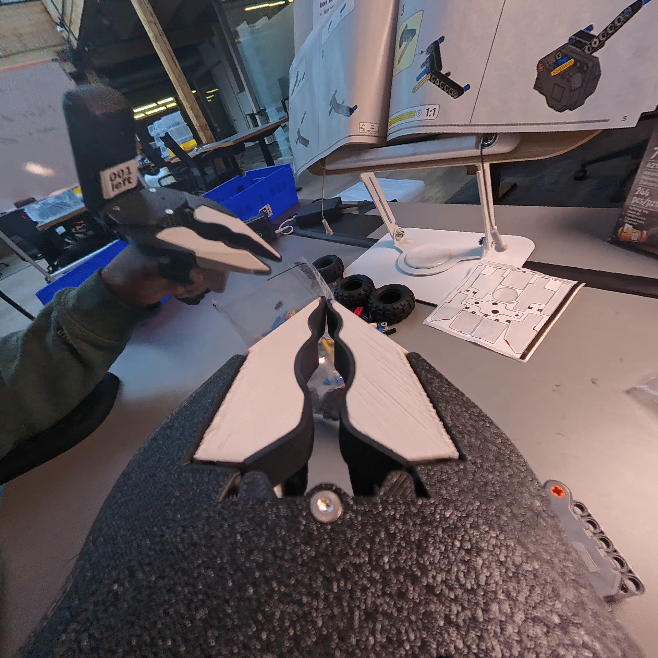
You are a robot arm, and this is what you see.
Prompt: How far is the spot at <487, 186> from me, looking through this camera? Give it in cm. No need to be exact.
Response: 29 cm

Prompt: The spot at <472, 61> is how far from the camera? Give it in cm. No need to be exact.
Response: 20 cm

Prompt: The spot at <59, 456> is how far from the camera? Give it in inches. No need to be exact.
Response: 13 in

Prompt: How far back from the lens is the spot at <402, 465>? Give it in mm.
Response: 63 mm

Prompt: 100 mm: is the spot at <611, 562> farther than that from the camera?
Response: yes

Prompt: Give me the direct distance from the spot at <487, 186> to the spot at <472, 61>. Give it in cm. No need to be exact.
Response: 11 cm

